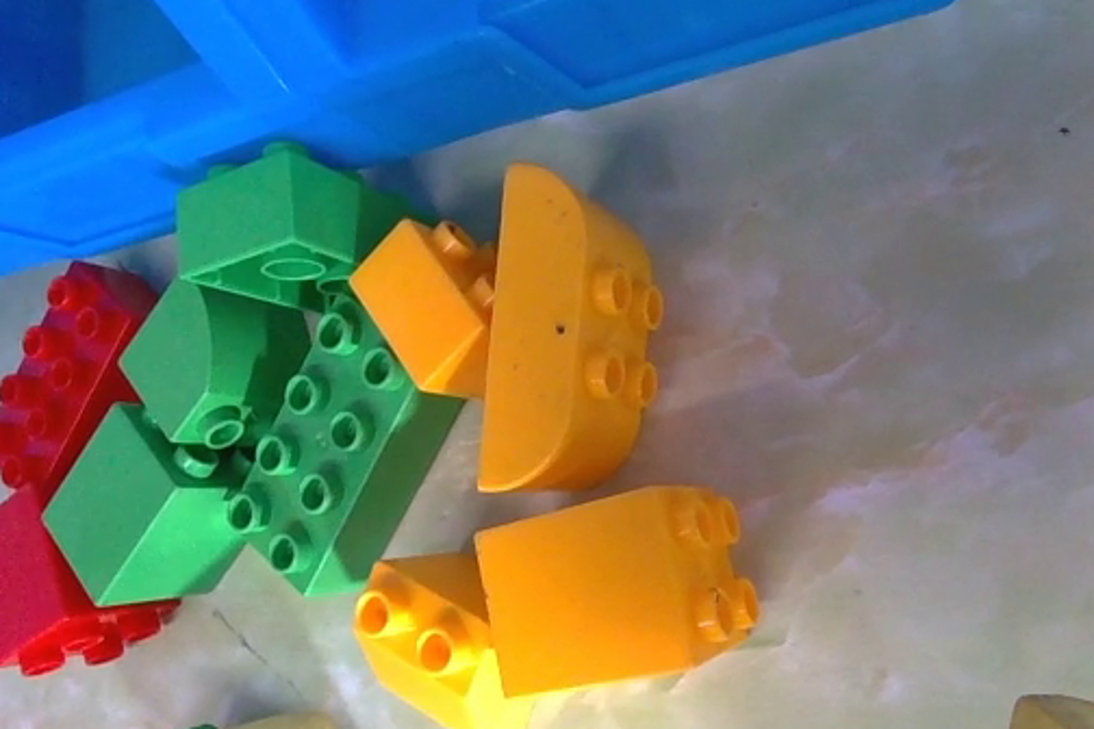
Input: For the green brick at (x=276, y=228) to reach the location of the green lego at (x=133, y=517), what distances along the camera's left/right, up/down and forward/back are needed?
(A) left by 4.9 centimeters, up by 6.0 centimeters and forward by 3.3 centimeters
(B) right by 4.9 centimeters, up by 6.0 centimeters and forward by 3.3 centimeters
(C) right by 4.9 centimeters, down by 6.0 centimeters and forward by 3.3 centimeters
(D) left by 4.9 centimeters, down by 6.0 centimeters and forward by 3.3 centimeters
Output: D
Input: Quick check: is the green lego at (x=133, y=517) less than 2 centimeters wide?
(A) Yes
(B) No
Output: B
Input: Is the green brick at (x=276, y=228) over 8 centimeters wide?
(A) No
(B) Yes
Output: A
